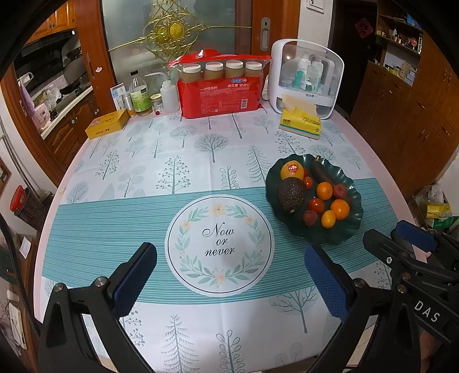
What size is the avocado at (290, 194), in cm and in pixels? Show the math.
Physical size ≈ 6.9 cm
Edges: (285, 212), (295, 177)
Size in the image = √((295 − 285)² + (212 − 177)²) = 36 px
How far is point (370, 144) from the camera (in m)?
1.514
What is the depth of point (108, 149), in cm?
49.3
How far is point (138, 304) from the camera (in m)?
0.237
